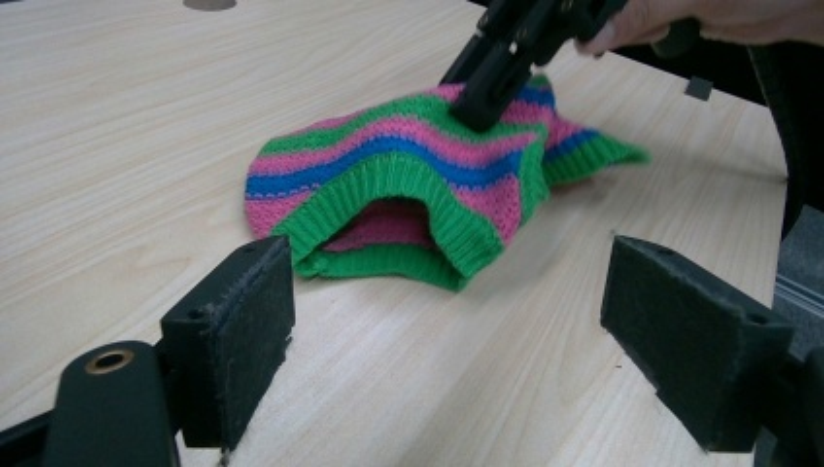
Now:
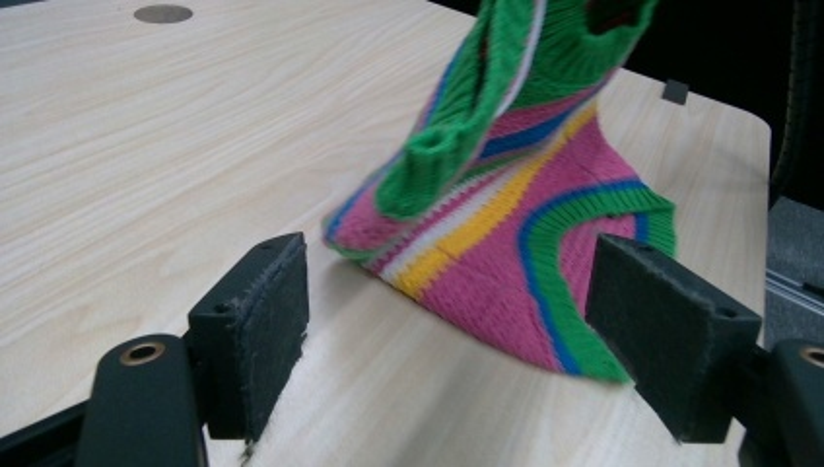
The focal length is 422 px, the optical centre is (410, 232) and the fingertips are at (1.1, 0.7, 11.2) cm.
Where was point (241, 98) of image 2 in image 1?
[280, 78]
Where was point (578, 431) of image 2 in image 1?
[585, 378]
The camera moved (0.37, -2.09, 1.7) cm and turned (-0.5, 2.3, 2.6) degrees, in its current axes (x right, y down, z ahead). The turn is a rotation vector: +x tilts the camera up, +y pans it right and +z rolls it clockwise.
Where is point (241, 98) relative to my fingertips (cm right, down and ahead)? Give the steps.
In image 1: (280, 78)
Lens distortion: small
With the camera's turn undone = (280, 78) rotated by (0.5, -2.3, -2.6) degrees = (254, 78)
Shift in y = 78 - 98 = -20 px
Pixels from centre = 78 - 232 = -154 px
Depth = (focal length * move down - pixels from centre * move ahead) / shift = (422 * (-2.09) - (-154) * 1.7) / (-20) = (-881.98 - (-261.8)) / (-20) = -620.18 / (-20) = 31.0 cm
Right of the camera = (x - centre x) * depth / focal length = (241 - 410) * 31.0 / 422 = -12.4 cm
Down from the camera = (y - centre y) * depth / focal length = (98 - 232) * 31.0 / 422 = -9.8 cm
Offset = (right, down, depth) - fingertips = (-12.4, -9.8, 31.0) - (1.1, 0.7, 11.2) = (-13.5, -10.5, 19.8) cm
Between the fingers? no
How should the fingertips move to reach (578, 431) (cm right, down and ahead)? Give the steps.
In image 1: (585, 378)
Lens distortion: small
With the camera's turn undone = (585, 378) rotated by (0.5, -2.3, -2.6) degrees = (571, 364)
Shift in y = 364 - 431 = -67 px
Pixels from centre = 364 - 232 = 132 px
Depth = (focal length * move down - pixels from centre * move ahead) / shift = (422 * (-2.09) - 132 * 1.7) / (-67) = (-881.98 - 224.4) / (-67) = -1106.38 / (-67) = 16.5 cm
Right of the camera = (x - centre x) * depth / focal length = (578 - 410) * 16.5 / 422 = 6.6 cm
Down from the camera = (y - centre y) * depth / focal length = (431 - 232) * 16.5 / 422 = 7.8 cm
Offset = (right, down, depth) - fingertips = (6.6, 7.8, 16.5) - (1.1, 0.7, 11.2) = (5.5, 7.1, 5.3) cm
Between the fingers? no
